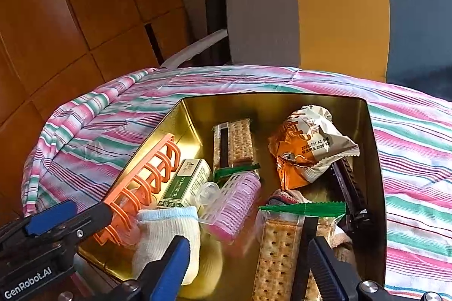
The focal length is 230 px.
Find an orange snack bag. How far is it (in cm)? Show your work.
Location: (306, 147)
Endpoints: (290, 115), (323, 173)
Span in the image = √((323 - 290)² + (173 - 115)²) = 67 px
Actual span ≈ 6.5 cm
Distance from the camera = focal length × actual span / span in the image = 230 × 6.5 / 67 = 22.3 cm
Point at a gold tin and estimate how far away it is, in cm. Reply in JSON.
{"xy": [376, 177], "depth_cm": 18.9}
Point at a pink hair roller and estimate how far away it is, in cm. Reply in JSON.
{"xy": [234, 208], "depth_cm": 20.2}
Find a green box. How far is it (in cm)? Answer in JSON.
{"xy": [184, 185], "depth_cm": 23.5}
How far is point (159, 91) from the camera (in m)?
0.528
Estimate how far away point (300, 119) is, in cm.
21.5
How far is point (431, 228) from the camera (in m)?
0.184
